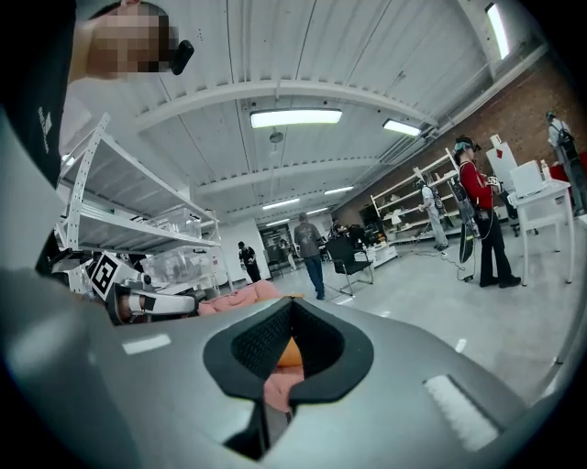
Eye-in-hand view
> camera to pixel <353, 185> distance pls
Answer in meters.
~5.00 meters
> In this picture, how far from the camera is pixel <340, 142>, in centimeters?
~268 centimeters
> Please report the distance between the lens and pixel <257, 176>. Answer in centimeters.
~294 centimeters
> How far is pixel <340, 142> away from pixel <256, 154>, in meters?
~1.82 meters
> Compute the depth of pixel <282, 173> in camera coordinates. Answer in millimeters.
~3065 millimeters
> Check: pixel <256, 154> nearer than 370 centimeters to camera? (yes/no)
yes
